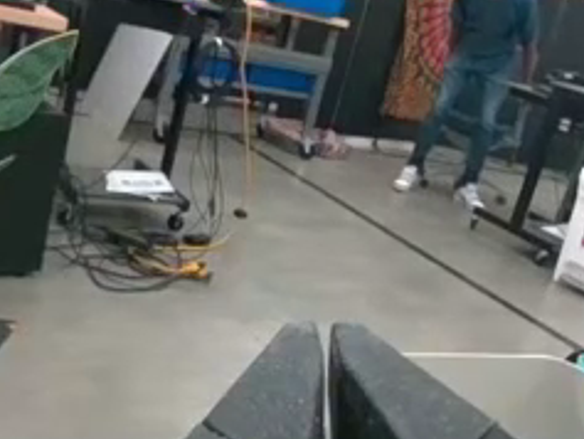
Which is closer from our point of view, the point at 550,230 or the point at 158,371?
the point at 158,371

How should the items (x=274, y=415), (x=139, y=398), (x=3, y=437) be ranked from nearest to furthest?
(x=274, y=415) < (x=3, y=437) < (x=139, y=398)

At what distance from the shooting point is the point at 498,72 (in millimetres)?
4544

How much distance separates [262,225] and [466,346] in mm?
1235

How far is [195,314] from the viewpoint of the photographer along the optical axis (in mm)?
2720

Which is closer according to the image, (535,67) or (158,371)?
(158,371)

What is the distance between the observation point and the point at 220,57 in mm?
3398

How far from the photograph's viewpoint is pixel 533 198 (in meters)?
5.04

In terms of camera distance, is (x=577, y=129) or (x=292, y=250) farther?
(x=577, y=129)

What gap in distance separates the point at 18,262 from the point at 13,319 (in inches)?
12.06

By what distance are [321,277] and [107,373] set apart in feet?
4.49

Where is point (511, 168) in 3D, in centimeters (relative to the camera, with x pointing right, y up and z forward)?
(147.9, 34.2, 548.5)

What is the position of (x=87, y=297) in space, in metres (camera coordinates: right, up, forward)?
(-0.683, -0.258, 2.632)

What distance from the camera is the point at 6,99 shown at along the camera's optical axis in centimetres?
19.9

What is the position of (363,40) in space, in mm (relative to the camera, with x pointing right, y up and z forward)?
(503, 1274, 5724)

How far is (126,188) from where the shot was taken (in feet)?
11.00

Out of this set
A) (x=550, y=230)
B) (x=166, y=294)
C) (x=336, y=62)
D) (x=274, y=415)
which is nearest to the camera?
(x=274, y=415)

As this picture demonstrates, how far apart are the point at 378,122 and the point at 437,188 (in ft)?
2.90

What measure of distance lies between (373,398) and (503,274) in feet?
13.56

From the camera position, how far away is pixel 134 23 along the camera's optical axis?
319.3 centimetres

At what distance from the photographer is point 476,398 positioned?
516 millimetres

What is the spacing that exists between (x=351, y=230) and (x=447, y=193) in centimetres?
141.9

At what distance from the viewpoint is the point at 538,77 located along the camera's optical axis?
4.89 metres
